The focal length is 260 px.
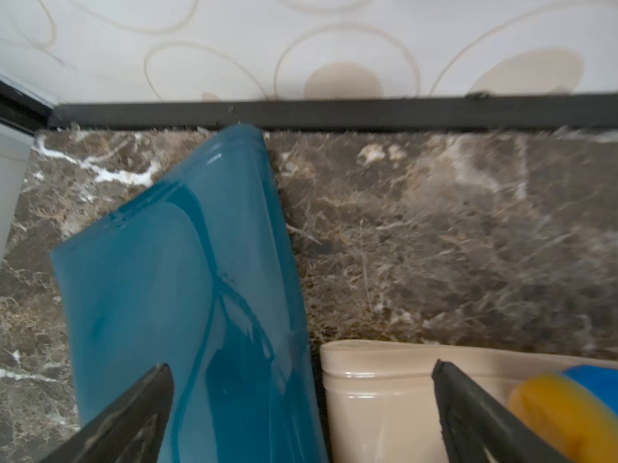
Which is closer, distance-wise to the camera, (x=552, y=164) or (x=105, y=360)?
(x=552, y=164)

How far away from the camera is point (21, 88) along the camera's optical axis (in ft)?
0.79

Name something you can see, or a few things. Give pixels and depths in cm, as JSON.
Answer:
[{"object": "back wall", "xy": [335, 41], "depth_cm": 15.4}, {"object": "rail", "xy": [375, 114], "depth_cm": 18.3}, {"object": "beige boot", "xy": [375, 392], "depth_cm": 11.8}]

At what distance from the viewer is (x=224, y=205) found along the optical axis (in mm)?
147

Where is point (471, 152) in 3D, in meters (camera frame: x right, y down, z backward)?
(0.094, -0.043, -0.152)

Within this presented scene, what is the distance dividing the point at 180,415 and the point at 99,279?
107 millimetres

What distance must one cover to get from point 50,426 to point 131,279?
12.8 cm

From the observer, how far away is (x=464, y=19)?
134 mm

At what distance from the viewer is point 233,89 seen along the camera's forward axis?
203 mm

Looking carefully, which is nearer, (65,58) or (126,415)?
(126,415)

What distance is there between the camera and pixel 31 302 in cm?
20.6

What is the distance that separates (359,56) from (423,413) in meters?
0.18

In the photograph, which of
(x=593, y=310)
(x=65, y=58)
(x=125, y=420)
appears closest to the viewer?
(x=125, y=420)

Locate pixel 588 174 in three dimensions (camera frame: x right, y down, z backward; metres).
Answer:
(0.145, -0.028, -0.139)

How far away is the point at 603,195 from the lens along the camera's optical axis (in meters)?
0.14

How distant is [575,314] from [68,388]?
32.2 centimetres

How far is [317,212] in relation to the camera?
166mm

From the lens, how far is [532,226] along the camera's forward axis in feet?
0.46
